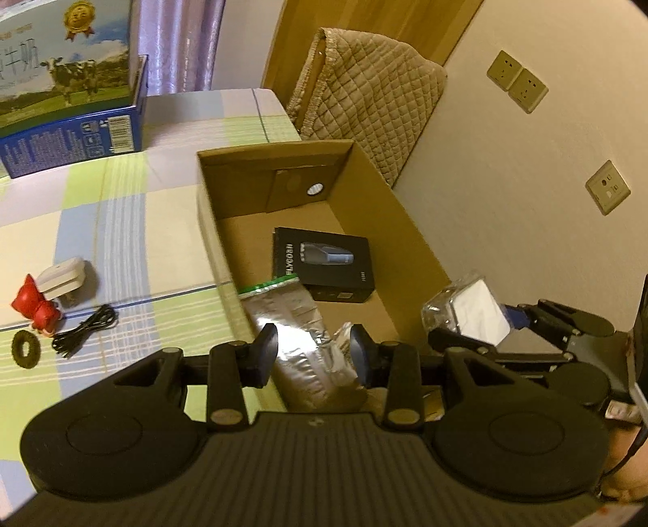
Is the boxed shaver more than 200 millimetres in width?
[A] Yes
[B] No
B
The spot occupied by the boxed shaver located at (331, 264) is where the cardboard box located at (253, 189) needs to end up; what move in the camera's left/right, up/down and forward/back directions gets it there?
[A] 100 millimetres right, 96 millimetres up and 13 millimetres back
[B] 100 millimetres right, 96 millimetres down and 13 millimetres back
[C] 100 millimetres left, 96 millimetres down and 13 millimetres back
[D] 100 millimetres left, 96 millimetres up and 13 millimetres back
B
